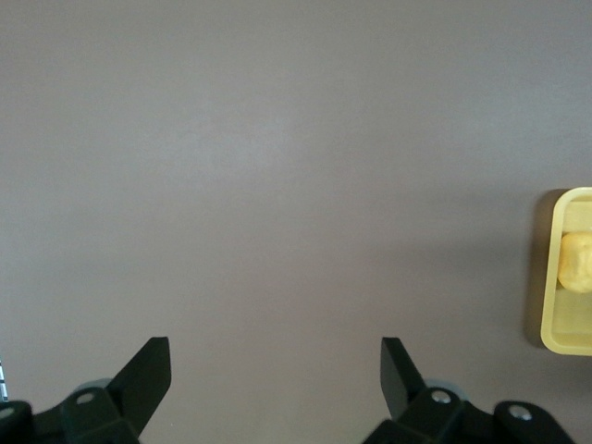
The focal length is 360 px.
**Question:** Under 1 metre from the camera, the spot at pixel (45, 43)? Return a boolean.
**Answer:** true

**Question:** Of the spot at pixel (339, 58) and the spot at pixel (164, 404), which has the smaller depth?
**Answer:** spot at pixel (339, 58)

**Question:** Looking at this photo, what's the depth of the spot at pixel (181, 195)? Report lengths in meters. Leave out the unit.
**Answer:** 0.626

